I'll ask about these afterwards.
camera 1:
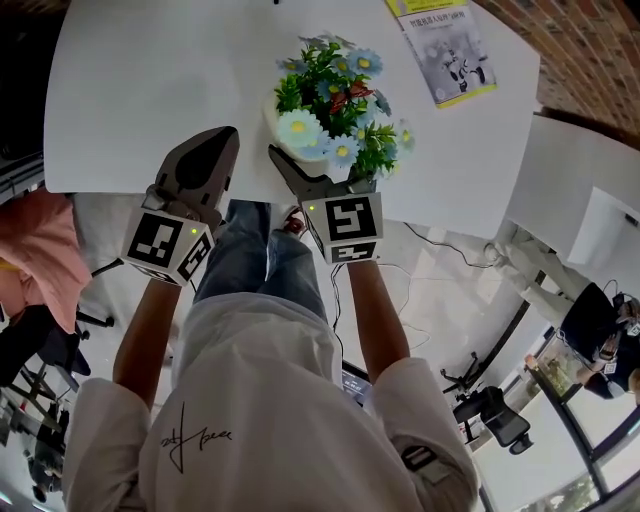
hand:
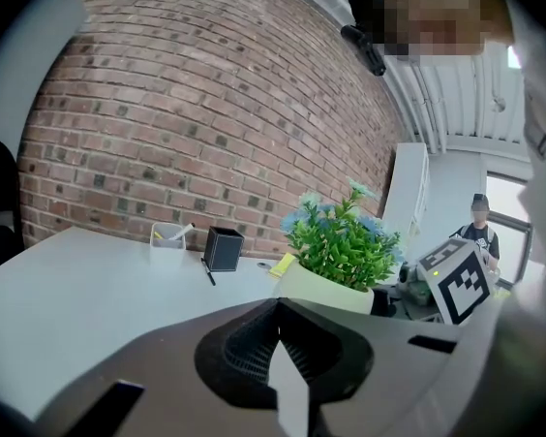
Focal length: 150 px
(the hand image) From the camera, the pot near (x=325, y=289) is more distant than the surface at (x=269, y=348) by 66 mm.
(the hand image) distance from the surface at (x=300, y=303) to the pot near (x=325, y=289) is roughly 71 mm
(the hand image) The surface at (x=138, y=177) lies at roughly 454 mm from the camera.
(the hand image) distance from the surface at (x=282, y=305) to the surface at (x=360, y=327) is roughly 45 mm
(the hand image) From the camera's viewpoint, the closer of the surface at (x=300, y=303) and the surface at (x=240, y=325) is the surface at (x=240, y=325).
